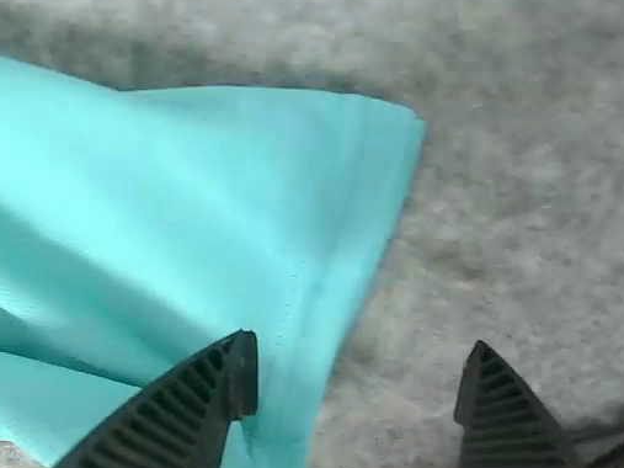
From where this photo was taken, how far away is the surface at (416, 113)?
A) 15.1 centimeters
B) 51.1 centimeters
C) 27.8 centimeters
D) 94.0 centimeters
A
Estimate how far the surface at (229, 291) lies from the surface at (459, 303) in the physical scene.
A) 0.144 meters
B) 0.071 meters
B
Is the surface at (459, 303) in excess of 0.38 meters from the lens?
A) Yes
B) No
B
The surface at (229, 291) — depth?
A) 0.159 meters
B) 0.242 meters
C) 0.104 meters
A
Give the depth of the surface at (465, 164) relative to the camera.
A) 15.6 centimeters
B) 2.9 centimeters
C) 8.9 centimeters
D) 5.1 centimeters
A
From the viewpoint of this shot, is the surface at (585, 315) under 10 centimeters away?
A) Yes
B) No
B
